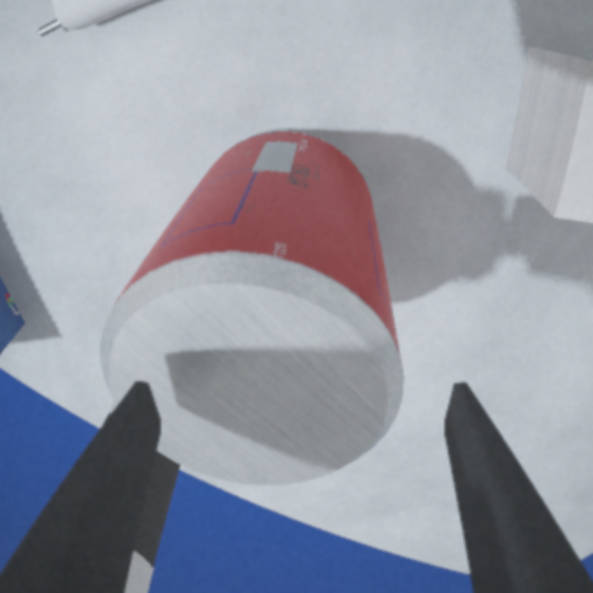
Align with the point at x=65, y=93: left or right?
Left.
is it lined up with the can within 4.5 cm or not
Yep.
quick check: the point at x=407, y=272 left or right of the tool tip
Right.
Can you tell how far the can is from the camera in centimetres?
9.3 cm.
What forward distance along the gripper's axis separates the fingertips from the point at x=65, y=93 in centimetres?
12.1 cm.
